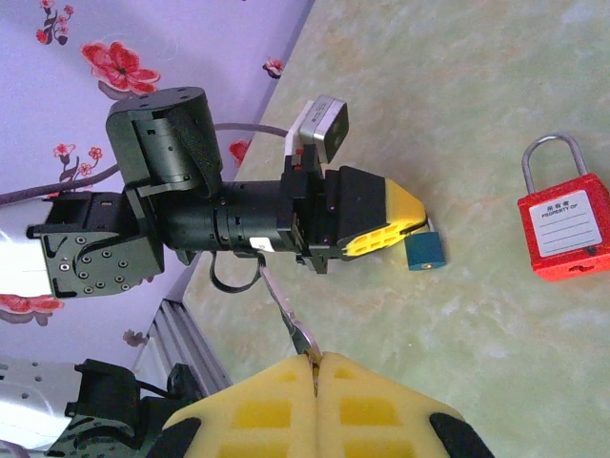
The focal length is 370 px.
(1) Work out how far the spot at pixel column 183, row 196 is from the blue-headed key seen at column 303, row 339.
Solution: I'd say 219 mm.
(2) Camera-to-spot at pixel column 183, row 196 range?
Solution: It's about 284 mm away.
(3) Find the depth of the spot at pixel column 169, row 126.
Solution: 236 mm from the camera.
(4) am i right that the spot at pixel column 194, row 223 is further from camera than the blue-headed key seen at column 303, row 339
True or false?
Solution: True
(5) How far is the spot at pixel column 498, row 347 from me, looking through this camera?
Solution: 210 mm.
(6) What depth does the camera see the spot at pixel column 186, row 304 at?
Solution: Roughly 616 mm.
